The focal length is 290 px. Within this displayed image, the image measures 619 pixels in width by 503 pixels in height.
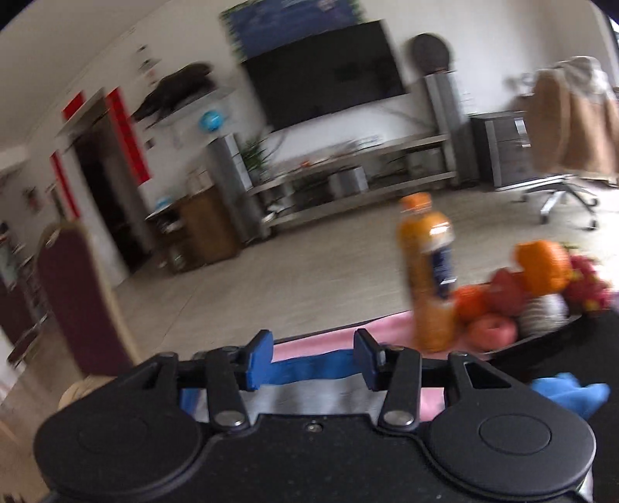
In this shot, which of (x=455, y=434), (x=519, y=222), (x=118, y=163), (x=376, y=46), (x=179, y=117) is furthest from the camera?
(x=118, y=163)

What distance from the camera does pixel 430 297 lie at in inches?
16.30

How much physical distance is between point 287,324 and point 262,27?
2209 millimetres

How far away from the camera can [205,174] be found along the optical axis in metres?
2.175

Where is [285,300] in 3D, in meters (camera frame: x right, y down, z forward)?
(-0.168, 0.185, 1.516)

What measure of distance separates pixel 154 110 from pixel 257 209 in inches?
51.36

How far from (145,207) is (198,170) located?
87.6 cm

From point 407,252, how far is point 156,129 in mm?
2648

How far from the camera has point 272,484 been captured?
38mm

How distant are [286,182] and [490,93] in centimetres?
191.6

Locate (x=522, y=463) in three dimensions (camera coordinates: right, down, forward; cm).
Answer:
(4.0, 3.8, 3.4)

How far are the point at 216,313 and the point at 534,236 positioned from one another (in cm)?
187.2

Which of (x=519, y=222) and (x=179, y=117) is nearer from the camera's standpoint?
(x=519, y=222)

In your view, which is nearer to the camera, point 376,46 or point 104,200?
point 376,46

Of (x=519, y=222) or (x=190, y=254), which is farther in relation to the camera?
(x=190, y=254)

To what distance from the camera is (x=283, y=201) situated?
2337 mm

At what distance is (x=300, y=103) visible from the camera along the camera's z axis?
1.956 m

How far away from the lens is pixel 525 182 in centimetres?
171.7

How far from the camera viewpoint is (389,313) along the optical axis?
45.70 inches

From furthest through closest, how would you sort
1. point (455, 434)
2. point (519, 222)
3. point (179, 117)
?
point (179, 117)
point (519, 222)
point (455, 434)

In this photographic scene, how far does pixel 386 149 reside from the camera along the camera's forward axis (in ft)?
6.113

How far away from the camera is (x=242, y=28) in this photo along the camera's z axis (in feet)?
5.389

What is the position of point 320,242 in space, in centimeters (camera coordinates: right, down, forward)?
(2.4, -16.2, 200.3)
